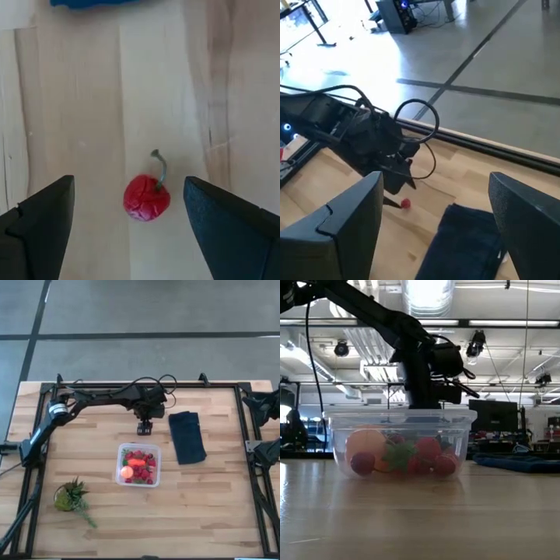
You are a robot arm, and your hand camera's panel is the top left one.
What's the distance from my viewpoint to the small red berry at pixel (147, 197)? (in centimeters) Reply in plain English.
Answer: Depth: 13.2 cm.
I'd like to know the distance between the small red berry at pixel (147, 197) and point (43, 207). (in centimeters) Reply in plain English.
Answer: 6.9 cm
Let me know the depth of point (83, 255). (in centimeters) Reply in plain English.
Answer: That's 14.1 cm.
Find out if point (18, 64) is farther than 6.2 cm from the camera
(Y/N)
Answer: Y
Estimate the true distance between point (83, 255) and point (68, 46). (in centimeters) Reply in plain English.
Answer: I'd say 11.8 cm.
